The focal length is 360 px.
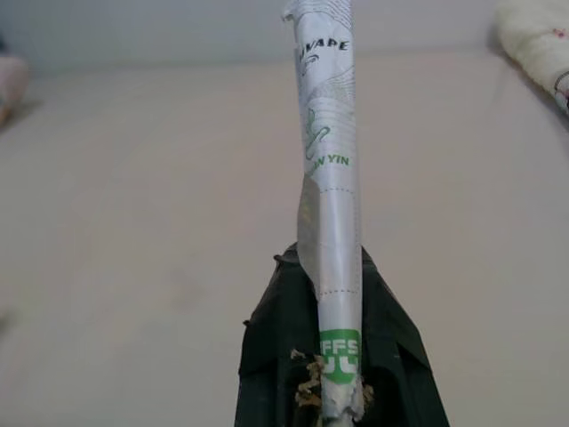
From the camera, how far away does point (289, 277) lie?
7.7cm

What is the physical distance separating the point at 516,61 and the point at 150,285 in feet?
2.232

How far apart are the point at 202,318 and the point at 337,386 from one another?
0.701ft

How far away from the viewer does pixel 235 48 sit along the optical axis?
0.887 m

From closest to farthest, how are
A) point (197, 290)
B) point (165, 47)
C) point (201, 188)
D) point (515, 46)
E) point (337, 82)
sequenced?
point (337, 82)
point (197, 290)
point (201, 188)
point (515, 46)
point (165, 47)

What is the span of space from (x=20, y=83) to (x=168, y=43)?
1.137 feet

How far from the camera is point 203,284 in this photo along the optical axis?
286 millimetres

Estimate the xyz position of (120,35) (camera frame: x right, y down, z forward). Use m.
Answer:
(-0.433, -0.458, 0.939)

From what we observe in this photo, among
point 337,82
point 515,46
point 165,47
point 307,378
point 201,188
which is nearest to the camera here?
point 307,378

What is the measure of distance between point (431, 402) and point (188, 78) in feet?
2.821

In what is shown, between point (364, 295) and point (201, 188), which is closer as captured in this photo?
point (364, 295)

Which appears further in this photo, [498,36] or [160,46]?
[160,46]

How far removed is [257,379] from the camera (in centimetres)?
6.2

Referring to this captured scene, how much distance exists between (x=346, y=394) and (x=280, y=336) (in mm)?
15

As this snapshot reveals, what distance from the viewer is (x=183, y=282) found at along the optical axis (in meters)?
0.291

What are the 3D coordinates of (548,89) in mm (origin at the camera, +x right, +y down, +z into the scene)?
(351, -160, 477)

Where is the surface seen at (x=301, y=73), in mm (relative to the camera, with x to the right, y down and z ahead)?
(5, -38, 101)

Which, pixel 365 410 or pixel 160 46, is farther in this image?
pixel 160 46

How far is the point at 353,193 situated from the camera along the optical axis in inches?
3.03

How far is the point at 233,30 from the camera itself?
864 mm

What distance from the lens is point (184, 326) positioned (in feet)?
0.834

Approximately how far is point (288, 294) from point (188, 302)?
0.220m

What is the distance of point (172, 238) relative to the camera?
1.120ft
